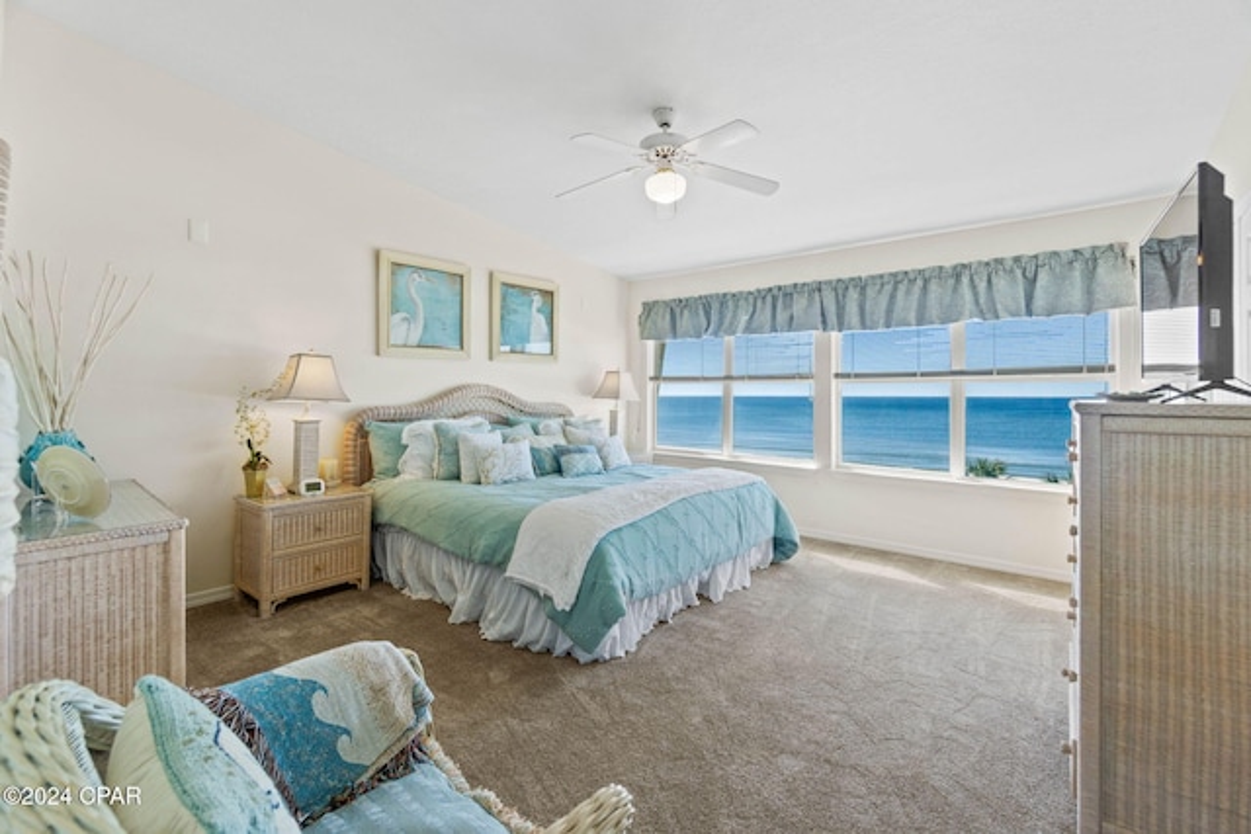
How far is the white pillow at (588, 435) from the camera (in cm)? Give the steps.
Opposite edges: (565, 434), (607, 436)
Real size ≈ 33.9 cm
Apparent size = sqrt((607 - 565)^2 + (436 - 434)^2) = 42 px
Focal length ≈ 570 px
Distance from the camera = focal length * real size / apparent size = 570 * 33.9 / 42 = 460.1 cm
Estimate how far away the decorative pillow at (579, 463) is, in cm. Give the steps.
Opposite edges: (557, 461), (602, 461)
Real size ≈ 33.0 cm
Apparent size = 602 - 557 = 45 px
Distance from the camera = focal length * real size / apparent size = 570 * 33.0 / 45 = 418.0 cm
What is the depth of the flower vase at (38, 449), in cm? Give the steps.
Opposite edges: (21, 481), (75, 433)
Real size ≈ 27.4 cm
Apparent size = sqrt((75 - 21)^2 + (481 - 433)^2) = 72 px
Distance from the camera = focal length * real size / apparent size = 570 * 27.4 / 72 = 216.9 cm
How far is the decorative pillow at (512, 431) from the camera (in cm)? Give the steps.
Opposite edges: (497, 430), (533, 428)
Real size ≈ 28.2 cm
Apparent size = sqrt((533 - 497)^2 + (430 - 428)^2) = 36 px
Distance from the camera = focal length * real size / apparent size = 570 * 28.2 / 36 = 446.5 cm
